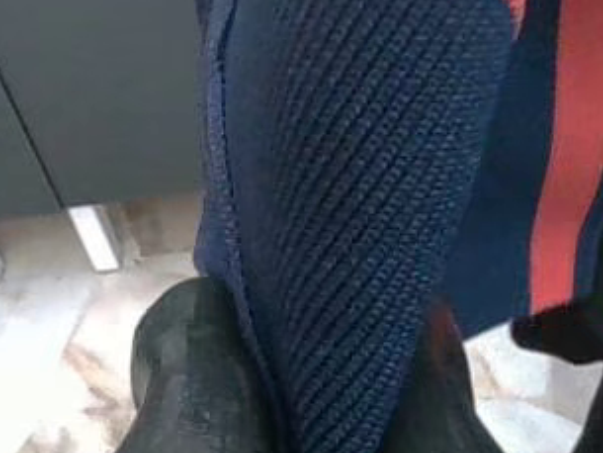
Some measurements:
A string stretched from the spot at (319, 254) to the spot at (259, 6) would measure 2.0 centimetres.
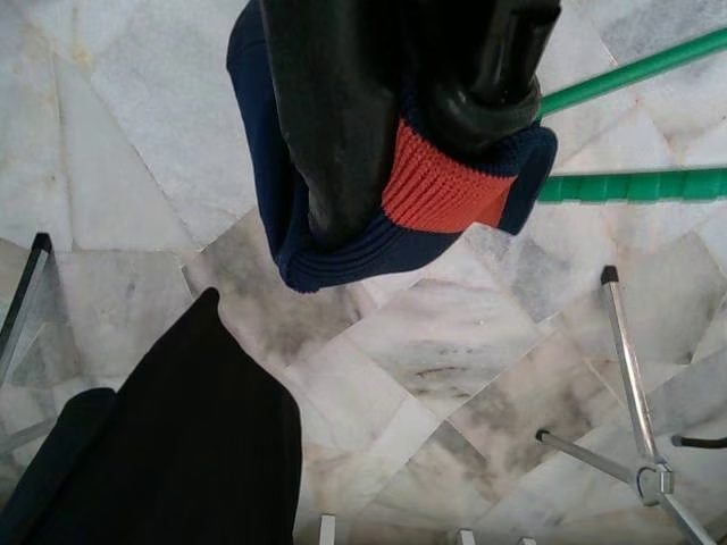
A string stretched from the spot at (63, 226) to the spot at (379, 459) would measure 87.4 centimetres.
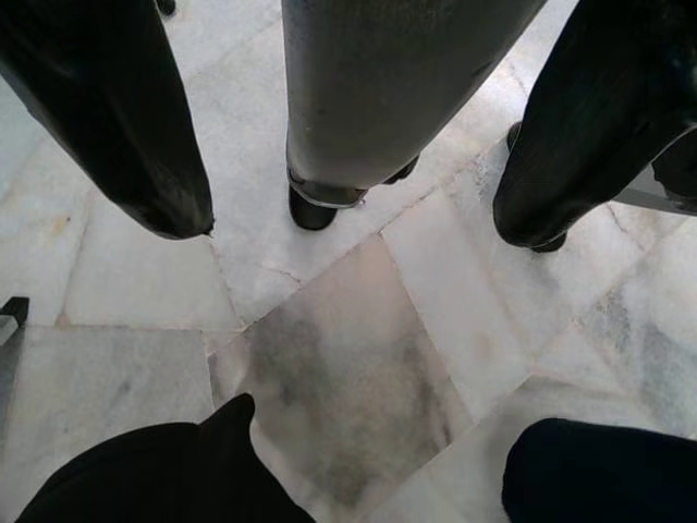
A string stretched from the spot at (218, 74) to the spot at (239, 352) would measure 39.5 centimetres.
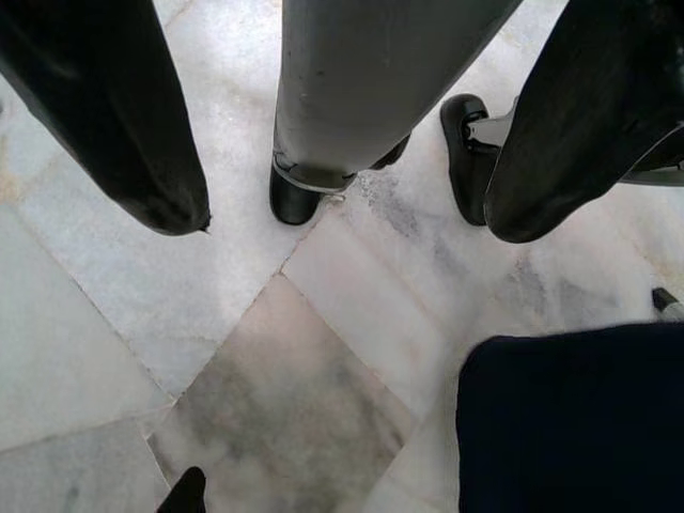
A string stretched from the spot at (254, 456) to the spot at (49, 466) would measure 26.9 centimetres.
